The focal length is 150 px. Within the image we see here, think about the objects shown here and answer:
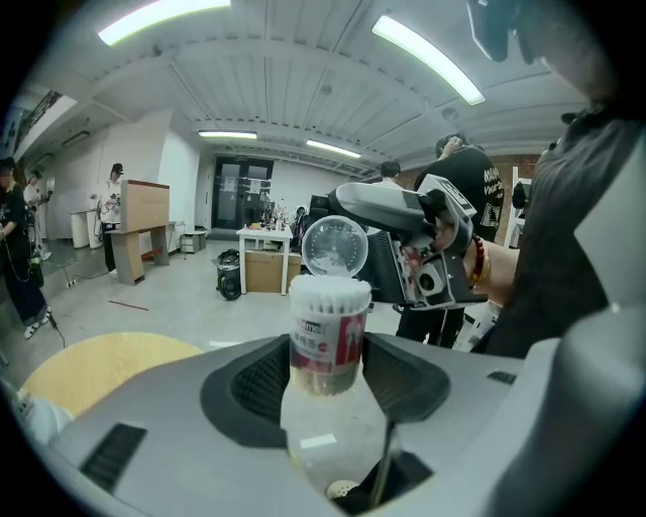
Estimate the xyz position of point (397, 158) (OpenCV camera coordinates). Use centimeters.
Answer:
(182.4, -249.4, 311.0)

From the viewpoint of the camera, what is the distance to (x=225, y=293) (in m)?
1.43

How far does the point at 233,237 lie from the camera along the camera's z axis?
4.13 m

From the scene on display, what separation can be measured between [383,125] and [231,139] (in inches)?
132.36

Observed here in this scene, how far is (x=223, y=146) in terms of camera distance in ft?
10.38

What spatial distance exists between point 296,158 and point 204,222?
130.57 inches

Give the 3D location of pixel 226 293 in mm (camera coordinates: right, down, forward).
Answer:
(-1018, 359, 1440)

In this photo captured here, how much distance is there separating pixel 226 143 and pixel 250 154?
0.74 meters

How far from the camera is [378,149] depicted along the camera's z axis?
2976mm

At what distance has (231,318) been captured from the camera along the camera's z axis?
4.133ft

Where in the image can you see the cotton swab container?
(327, 339)

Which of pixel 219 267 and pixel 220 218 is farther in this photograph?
pixel 220 218

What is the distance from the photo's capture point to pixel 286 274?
1.75 meters

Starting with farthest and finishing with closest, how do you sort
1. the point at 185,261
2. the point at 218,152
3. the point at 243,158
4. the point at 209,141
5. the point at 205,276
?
1. the point at 243,158
2. the point at 218,152
3. the point at 209,141
4. the point at 185,261
5. the point at 205,276

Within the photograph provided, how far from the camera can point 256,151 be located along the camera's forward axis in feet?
11.43

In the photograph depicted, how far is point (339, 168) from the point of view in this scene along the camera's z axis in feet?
13.87

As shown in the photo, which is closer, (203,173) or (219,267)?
(219,267)

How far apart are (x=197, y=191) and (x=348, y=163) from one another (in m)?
4.22
